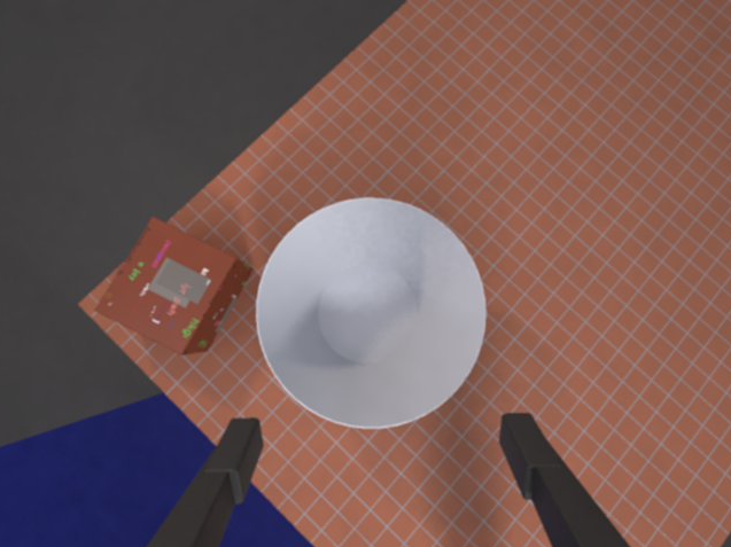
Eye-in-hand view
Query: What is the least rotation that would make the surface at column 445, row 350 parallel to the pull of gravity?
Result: 23°.
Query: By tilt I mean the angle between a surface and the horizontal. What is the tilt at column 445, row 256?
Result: 68°.
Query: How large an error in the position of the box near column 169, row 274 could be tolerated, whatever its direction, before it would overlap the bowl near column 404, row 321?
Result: 0.055 m.
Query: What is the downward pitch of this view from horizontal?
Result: 81°.
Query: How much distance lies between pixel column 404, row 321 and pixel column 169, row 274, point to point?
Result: 0.257 m.
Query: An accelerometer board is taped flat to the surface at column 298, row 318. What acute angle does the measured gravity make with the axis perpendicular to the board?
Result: 66°.
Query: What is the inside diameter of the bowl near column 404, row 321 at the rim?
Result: 0.205 m.
